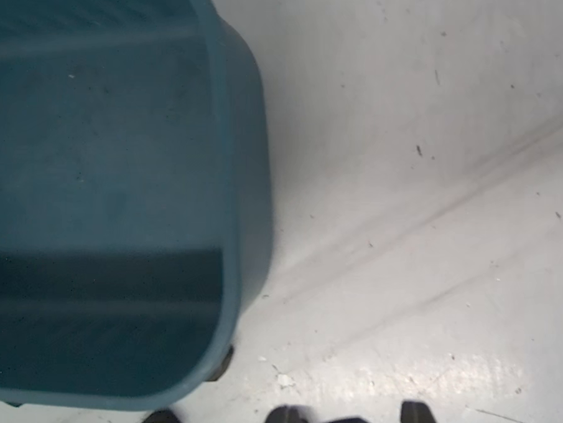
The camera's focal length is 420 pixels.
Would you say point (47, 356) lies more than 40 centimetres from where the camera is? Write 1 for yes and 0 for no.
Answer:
0
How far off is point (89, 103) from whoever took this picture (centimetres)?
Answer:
About 24.2 centimetres.
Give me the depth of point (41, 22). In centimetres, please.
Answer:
About 23.5 centimetres.
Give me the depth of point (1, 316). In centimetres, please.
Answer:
About 26.8 centimetres.
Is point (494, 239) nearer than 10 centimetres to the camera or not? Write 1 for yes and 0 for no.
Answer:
0
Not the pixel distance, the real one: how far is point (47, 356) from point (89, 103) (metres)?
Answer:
About 0.119 metres.
